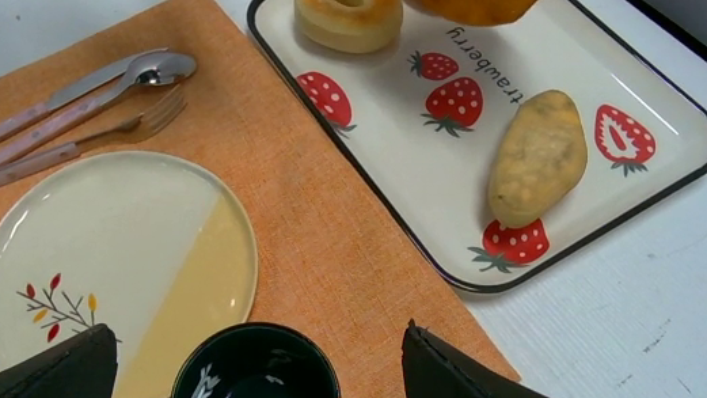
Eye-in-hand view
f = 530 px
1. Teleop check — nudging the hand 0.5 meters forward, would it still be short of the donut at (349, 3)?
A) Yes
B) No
B)
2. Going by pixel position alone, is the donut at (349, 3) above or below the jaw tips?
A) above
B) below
A)
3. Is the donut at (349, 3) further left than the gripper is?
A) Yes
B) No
B)
